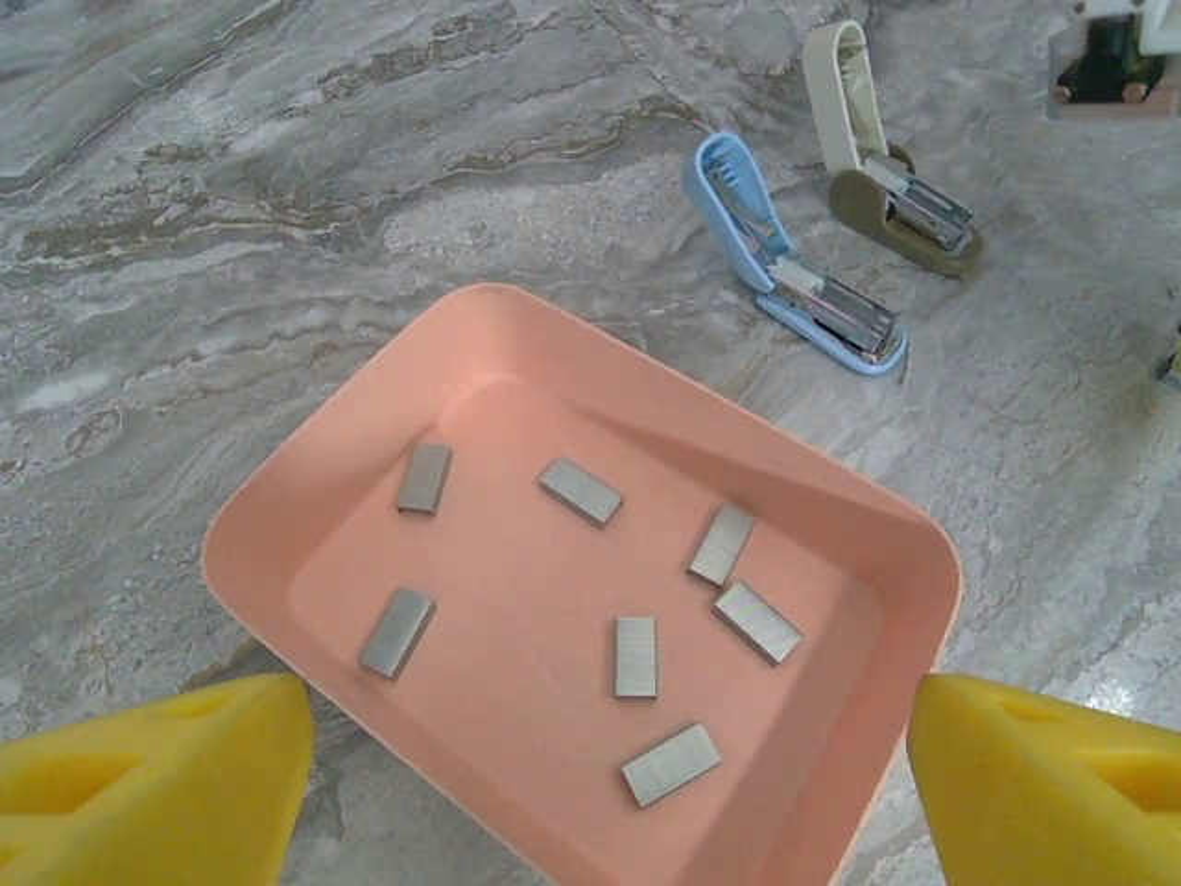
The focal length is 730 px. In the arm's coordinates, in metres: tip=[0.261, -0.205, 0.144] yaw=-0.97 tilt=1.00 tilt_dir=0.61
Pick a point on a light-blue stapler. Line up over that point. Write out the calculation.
Light-blue stapler: pixel (794, 275)
Spot straight below the gripper: (622, 812)
Error right in the picture ≈ 0.070 m
Error up in the picture ≈ 0.185 m
Picture right, in the arm's axes = (cos(yaw), sin(yaw)) = (cos(-0.97), sin(-0.97)) = (0.565, -0.825)
Picture up, in the arm's axes = (-sin(yaw), cos(yaw)) = (0.825, 0.565)
Move = error right * picture right + error up * picture up = 0.070 * (0.565, -0.825) + 0.185 * (0.825, 0.565) = (0.192, 0.047) m
Goal = tip + move = (0.261, -0.205) + (0.192, 0.047) = (0.453, -0.158) m
Distance to move = sqrt(0.192^2 + 0.047^2) = 0.198 m
Lined up before the move (within 0.02 m)? 0.198 >= 0.02, so no
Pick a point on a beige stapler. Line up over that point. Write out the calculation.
Beige stapler: pixel (886, 159)
Spot straight below the gripper: (622, 812)
Error right in the picture ≈ 0.114 m
Error up in the picture ≈ 0.239 m
Picture right, in the arm's axes = (cos(yaw), sin(yaw)) = (cos(-0.97), sin(-0.97)) = (0.565, -0.825)
Picture up, in the arm's axes = (-sin(yaw), cos(yaw)) = (0.825, 0.565)
Move = error right * picture right + error up * picture up = 0.114 * (0.565, -0.825) + 0.239 * (0.825, 0.565) = (0.262, 0.041) m
Goal = tip + move = (0.261, -0.205) + (0.262, 0.041) = (0.523, -0.164) m
Distance to move = sqrt(0.262^2 + 0.041^2) = 0.265 m
Lined up before the move (within 0.02 m)? 0.265 >= 0.02, so no
